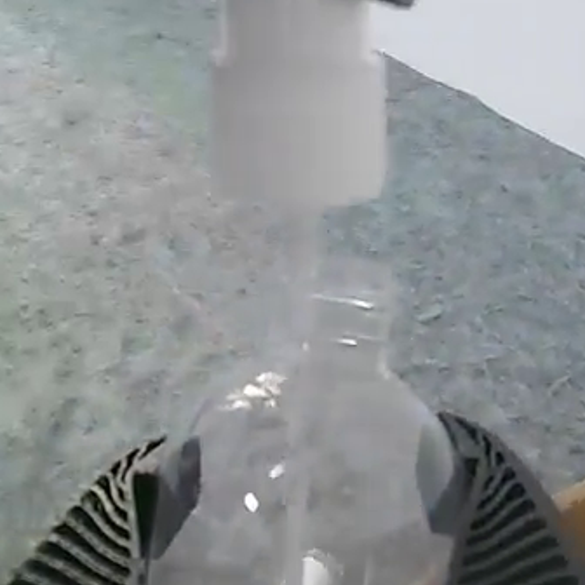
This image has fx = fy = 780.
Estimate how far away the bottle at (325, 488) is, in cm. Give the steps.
Physical size ≈ 3.7 cm
Edges: (190, 471), (452, 504)
Size in pixels = sqrt((452 - 190)^2 + (504 - 471)^2) = 264 px
Distance = focal length * physical size / size in pixels = 780 * 3.7 / 264 = 10.9 cm
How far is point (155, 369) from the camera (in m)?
0.29
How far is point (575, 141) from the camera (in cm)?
46.4
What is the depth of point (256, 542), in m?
0.11
